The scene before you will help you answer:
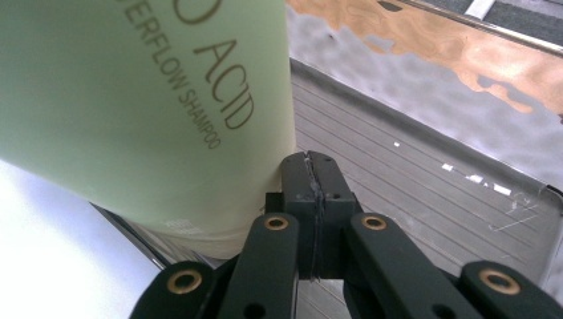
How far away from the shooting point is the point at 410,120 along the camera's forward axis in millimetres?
190

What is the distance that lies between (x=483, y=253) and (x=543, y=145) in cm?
6.4

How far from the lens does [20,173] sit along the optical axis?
0.20 meters

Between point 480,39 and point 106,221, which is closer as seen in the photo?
point 480,39

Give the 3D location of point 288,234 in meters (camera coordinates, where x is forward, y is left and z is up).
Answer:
(0.067, -0.002, -0.017)

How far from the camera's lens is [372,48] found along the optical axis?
16.9 centimetres

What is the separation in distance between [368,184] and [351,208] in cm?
9.9

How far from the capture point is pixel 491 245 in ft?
0.50

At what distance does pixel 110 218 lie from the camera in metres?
0.18

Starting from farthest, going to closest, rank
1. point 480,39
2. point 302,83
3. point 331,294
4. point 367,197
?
point 302,83 → point 367,197 → point 331,294 → point 480,39

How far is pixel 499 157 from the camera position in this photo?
17.0 cm

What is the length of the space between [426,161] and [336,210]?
0.12 metres

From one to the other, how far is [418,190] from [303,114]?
0.09 metres

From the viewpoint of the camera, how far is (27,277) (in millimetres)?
166

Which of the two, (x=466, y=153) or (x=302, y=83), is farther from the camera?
(x=302, y=83)

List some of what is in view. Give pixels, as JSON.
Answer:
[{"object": "green shampoo bottle", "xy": [142, 105]}]

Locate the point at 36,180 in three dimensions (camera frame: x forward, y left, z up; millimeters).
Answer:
(193, 165, -14)

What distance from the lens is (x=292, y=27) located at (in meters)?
0.20
